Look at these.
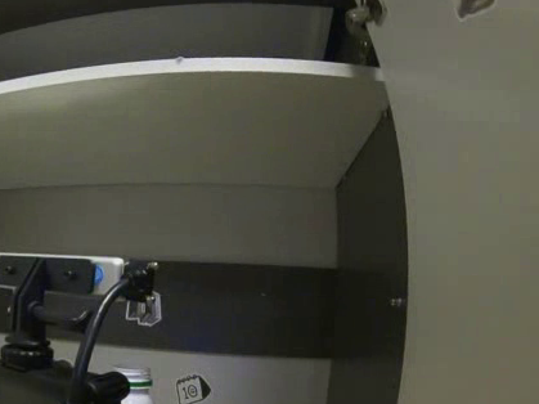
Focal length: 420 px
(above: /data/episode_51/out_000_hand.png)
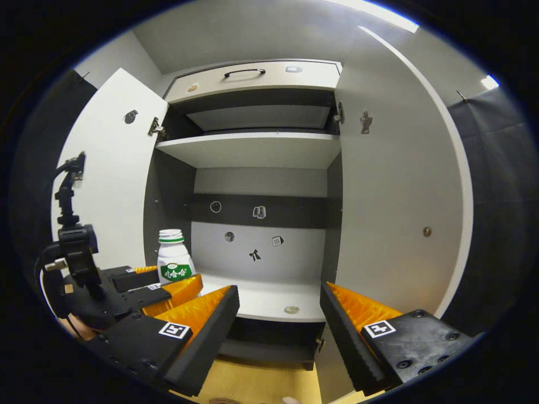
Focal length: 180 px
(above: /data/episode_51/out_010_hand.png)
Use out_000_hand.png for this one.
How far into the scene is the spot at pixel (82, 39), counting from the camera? Around 17.5 inches.
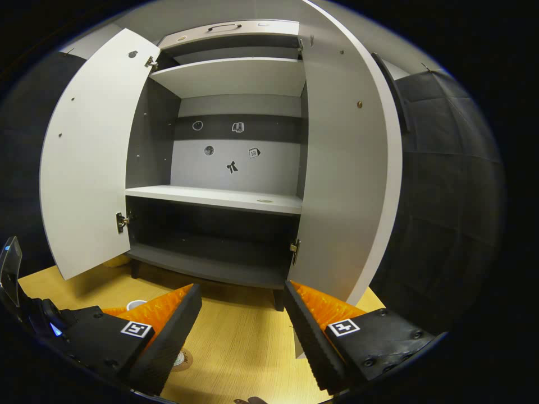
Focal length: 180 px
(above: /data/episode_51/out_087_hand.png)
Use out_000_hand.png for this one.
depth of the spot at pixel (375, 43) Close to 10.6 inches.
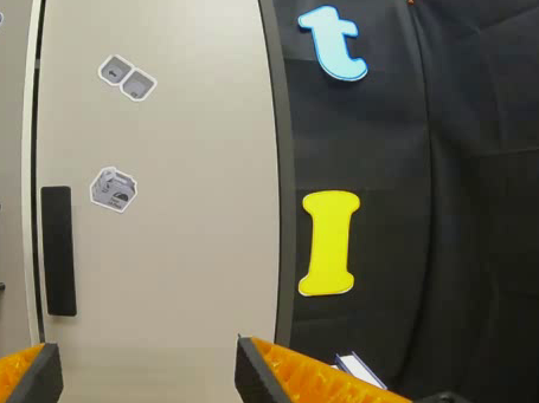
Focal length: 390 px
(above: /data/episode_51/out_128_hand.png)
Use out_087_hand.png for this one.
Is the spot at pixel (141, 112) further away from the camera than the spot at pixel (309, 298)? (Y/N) Y
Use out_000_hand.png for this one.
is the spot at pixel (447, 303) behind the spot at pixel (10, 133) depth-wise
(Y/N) N
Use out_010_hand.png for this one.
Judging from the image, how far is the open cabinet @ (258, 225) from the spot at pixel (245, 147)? Looks like 11.4 inches.
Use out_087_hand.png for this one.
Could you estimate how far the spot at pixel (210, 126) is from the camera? Estimated at 23.3 inches.
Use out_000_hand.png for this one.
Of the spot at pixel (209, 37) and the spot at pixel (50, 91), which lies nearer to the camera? The spot at pixel (50, 91) is closer to the camera.
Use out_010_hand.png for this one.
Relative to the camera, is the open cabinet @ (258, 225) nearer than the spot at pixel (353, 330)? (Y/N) N
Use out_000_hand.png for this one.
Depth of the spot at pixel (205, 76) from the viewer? 11.6 inches.
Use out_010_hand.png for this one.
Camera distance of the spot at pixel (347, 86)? It's about 10.0 inches away.
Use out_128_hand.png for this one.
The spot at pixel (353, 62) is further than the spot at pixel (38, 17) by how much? by 28.3 inches
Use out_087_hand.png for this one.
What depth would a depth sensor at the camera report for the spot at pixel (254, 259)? I'd estimate 21.4 inches.
